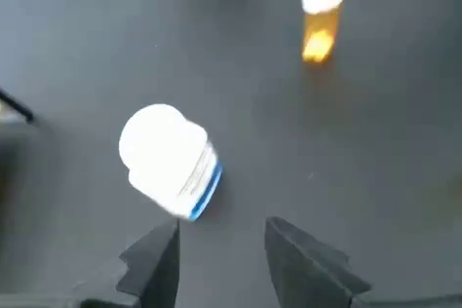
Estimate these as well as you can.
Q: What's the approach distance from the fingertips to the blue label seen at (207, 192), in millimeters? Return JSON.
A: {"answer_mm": 112}
